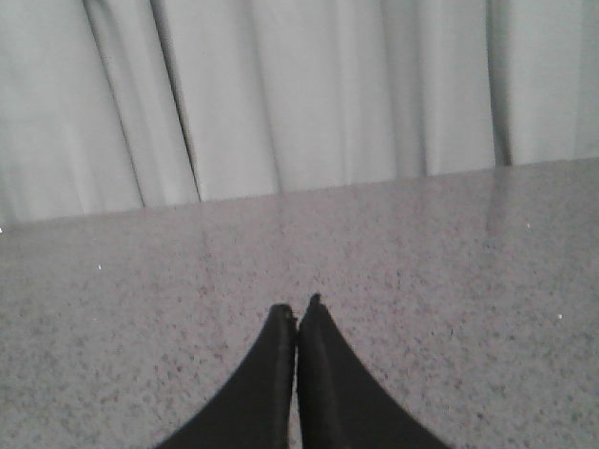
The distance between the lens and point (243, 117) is 576 mm.
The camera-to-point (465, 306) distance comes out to 328 mm.
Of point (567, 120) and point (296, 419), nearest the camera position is point (296, 419).
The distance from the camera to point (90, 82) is 549 mm.
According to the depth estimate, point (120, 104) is 571 mm from the camera.
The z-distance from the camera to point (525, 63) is 587 mm.
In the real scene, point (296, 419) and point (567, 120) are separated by 634 mm, point to point.
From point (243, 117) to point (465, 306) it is 362 mm.
